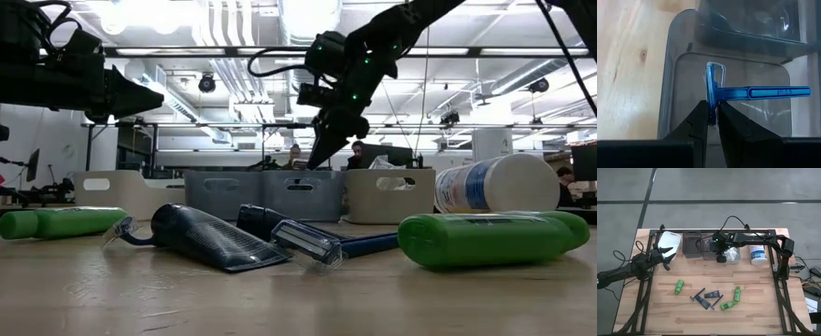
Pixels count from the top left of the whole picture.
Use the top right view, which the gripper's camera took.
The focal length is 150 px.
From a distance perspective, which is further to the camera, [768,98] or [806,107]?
[806,107]

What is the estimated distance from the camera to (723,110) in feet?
0.29

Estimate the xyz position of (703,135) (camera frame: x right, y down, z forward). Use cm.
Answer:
(-0.2, 2.1, 6.3)

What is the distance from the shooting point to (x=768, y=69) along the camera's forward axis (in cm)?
23.4

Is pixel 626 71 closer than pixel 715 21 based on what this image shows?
No

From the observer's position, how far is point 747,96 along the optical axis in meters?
0.11

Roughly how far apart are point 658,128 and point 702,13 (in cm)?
13.7

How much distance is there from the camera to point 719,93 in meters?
0.11

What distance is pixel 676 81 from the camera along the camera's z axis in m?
0.20

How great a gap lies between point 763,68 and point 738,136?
0.605 ft

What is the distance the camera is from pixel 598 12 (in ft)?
0.60

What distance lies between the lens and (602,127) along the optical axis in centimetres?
16.5

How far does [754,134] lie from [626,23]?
0.20 meters

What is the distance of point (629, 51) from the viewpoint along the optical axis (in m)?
0.18

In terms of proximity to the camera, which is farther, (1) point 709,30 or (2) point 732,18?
(2) point 732,18

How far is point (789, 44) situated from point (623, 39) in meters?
0.20

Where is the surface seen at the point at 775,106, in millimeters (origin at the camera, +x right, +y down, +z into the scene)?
(97, 33, 227)
